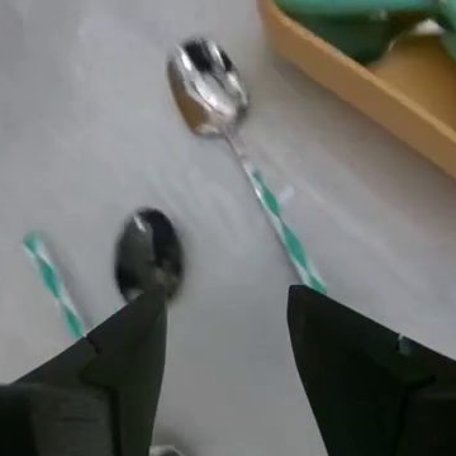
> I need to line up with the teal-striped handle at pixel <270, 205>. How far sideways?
1.3 inches right
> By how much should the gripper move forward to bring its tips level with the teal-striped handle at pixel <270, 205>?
4.3 inches
